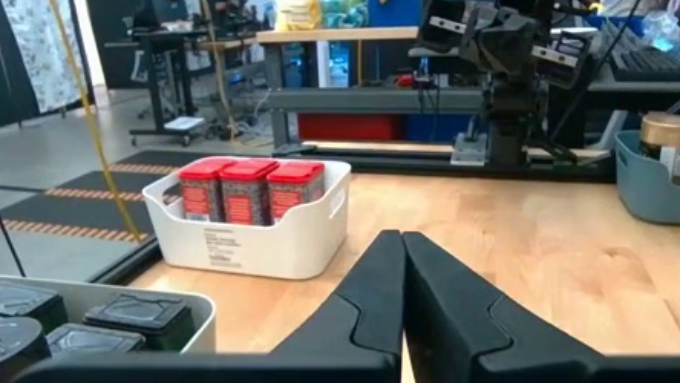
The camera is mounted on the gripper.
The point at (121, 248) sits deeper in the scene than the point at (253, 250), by 2.00m.
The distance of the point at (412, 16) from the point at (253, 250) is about 2.27m.
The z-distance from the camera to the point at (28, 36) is 5.58m.
